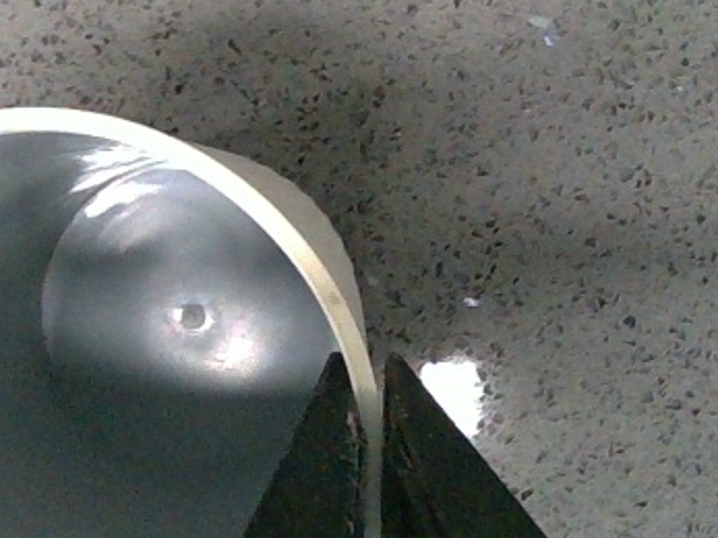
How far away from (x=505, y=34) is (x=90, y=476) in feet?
0.428

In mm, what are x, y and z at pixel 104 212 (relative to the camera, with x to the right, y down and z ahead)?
(-55, -12, 174)

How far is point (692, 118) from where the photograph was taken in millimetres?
193

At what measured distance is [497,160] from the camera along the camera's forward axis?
0.626ft

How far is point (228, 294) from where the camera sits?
0.179 meters

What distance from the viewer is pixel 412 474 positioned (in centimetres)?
8.1

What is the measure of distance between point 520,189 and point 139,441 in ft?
0.333

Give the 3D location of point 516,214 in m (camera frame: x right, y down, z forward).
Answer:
(0.036, -0.013, 0.192)

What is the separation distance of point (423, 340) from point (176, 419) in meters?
0.058

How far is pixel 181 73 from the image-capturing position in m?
0.184

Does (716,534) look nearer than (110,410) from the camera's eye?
No

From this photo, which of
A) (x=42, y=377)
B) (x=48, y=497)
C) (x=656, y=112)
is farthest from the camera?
(x=656, y=112)

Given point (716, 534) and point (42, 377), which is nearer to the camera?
point (42, 377)

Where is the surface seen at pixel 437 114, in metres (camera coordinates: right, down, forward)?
(0.018, -0.035, 0.189)

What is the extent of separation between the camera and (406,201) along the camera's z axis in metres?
0.190

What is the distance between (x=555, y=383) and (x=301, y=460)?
0.126 m

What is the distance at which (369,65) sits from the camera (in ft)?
0.613

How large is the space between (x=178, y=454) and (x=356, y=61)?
3.75 inches

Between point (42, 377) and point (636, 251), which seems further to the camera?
point (636, 251)

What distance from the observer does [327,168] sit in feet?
0.619

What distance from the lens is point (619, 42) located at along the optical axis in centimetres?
19.0

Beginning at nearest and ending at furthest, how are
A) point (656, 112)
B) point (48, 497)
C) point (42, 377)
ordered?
point (48, 497) < point (42, 377) < point (656, 112)

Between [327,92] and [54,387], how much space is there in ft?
0.291
